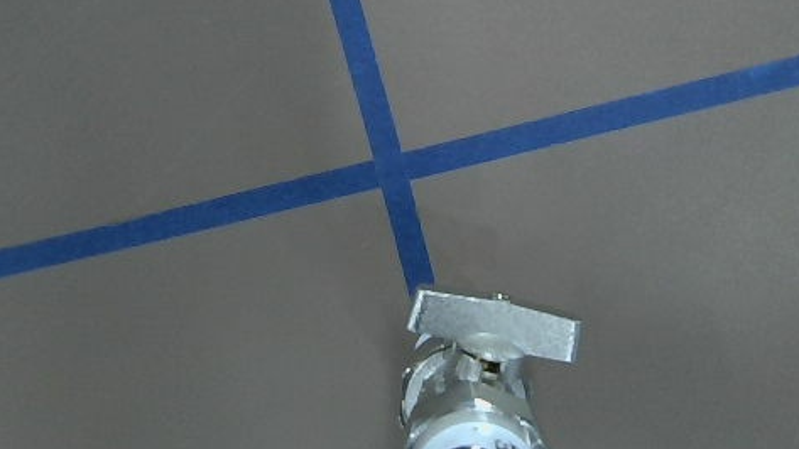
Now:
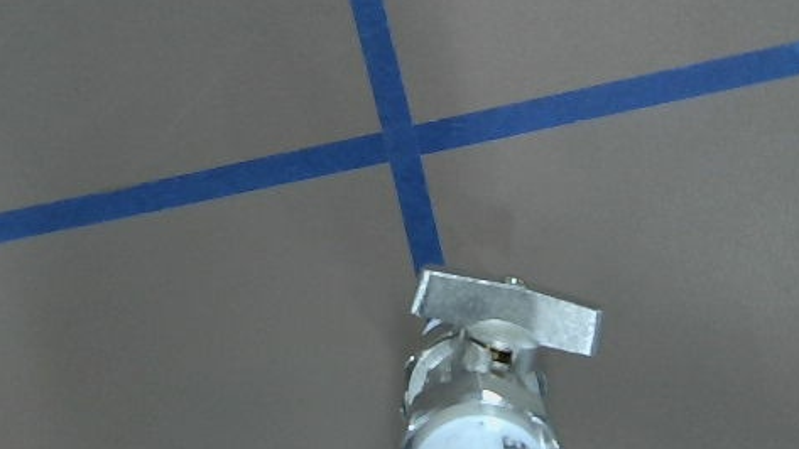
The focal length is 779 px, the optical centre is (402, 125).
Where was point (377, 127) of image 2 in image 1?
[369, 155]
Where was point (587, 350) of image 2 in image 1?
[567, 357]
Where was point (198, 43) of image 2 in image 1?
[199, 82]
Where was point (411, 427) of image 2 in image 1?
[411, 435]
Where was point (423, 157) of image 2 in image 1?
[412, 182]
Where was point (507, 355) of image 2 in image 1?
[496, 365]
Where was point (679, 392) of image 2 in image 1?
[654, 390]
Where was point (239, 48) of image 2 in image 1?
[237, 86]
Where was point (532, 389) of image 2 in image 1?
[520, 395]
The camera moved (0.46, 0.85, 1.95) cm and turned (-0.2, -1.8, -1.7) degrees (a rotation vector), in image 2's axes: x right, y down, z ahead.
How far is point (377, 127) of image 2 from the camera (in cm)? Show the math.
Match in image 1: (369, 155)
Lens distortion: small
Corrected for the turn = (369, 155) rotated by (0.2, 1.8, 1.7) degrees = (393, 152)
Shift in y = 152 - 127 = 25 px
Pixels from centre = 152 - 125 = 27 px
Depth = (focal length × move down - pixels from centre × move ahead) / shift = (779 × 0.85 - 27 × 1.95) / 25 = (662.15 - 52.65) / 25 = 609.5 / 25 = 24.4 cm
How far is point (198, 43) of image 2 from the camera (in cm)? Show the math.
Match in image 1: (199, 82)
Lens distortion: small
Corrected for the turn = (199, 82) rotated by (0.2, 1.8, 1.7) degrees = (226, 74)
Shift in y = 74 - 43 = 31 px
Pixels from centre = 74 - 125 = -51 px
Depth = (focal length × move down - pixels from centre × move ahead) / shift = (779 × 0.85 - (-51) × 1.95) / 31 = (662.15 - (-99.45)) / 31 = 761.6 / 31 = 24.6 cm
